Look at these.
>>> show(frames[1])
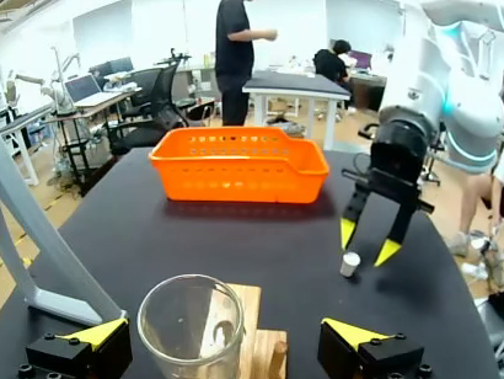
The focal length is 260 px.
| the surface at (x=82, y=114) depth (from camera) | 1470 mm |
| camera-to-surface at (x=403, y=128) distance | 258 mm |
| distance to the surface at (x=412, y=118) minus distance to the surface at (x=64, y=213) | -1419 mm |
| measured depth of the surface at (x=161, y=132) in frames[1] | 1592 mm |
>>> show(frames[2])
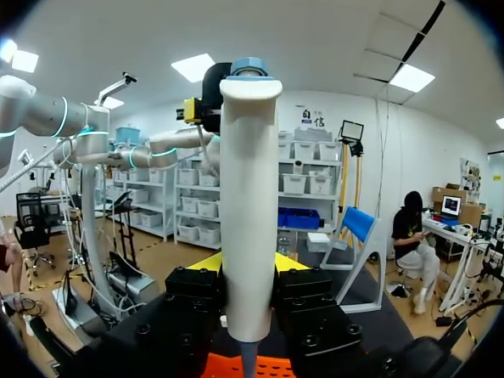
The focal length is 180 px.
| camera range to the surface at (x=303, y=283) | 72 mm |
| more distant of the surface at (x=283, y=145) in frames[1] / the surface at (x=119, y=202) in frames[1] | The surface at (x=283, y=145) in frames[1] |
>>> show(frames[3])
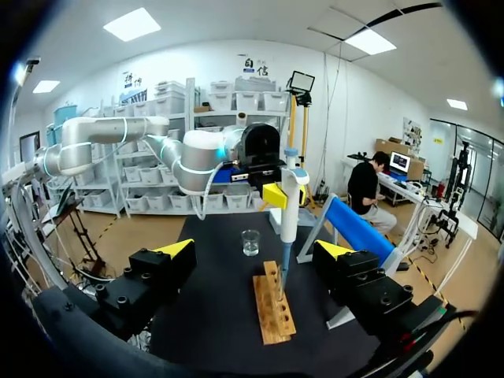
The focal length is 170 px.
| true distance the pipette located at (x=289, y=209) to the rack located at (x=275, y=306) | 267 mm |
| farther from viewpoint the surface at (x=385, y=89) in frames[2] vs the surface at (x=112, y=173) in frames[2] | The surface at (x=112, y=173) in frames[2] |
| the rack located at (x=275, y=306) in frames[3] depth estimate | 311 mm |
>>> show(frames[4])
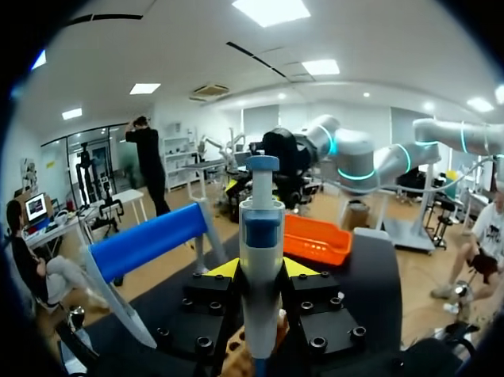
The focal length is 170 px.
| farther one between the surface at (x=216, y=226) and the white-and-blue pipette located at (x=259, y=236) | The surface at (x=216, y=226) |
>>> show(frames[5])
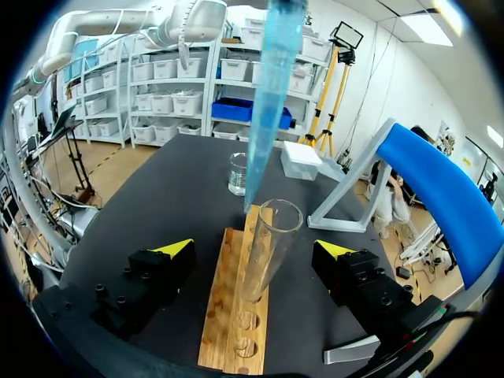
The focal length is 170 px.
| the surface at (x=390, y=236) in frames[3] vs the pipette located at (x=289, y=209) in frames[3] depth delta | 1422 mm |
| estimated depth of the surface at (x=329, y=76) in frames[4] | 2726 mm |
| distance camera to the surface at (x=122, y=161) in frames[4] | 4242 mm |
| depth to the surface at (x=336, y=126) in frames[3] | 2474 mm |
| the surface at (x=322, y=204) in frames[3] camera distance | 2616 mm |
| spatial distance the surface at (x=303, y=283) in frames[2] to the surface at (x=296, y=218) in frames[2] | 2110 mm |
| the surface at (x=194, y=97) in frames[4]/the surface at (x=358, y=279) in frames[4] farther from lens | The surface at (x=194, y=97) in frames[4] |
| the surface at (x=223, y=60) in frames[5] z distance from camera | 1319 mm |
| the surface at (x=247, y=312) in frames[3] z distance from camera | 363 mm |
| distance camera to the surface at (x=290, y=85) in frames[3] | 1506 mm |
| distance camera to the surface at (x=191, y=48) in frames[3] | 1757 mm |
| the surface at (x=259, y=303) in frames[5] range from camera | 134 mm |
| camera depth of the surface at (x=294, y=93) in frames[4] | 3875 mm |
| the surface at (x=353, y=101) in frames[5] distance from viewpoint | 1869 mm |
